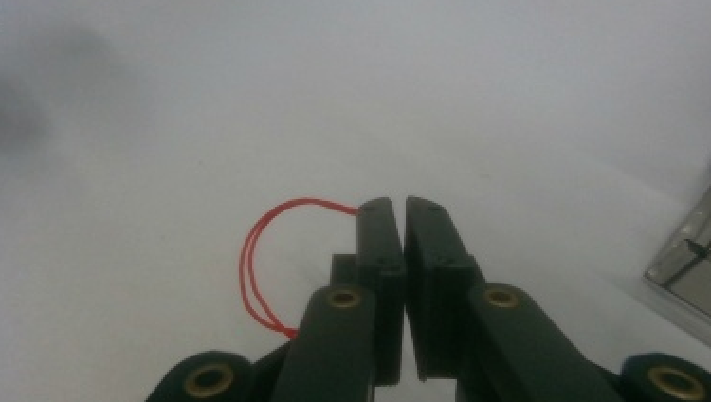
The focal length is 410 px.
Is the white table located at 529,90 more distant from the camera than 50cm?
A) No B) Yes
A
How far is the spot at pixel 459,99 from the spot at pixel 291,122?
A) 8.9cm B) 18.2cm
A
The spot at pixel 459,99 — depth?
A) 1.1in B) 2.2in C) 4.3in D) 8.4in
D
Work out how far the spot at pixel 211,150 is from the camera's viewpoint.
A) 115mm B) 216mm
B
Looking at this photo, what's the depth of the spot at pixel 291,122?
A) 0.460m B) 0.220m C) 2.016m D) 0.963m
B
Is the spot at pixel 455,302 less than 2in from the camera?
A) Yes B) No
B
